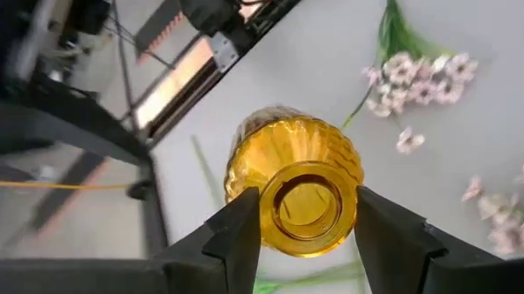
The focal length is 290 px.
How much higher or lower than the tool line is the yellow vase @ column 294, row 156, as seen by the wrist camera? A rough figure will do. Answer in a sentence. You need 0.02 metres up.
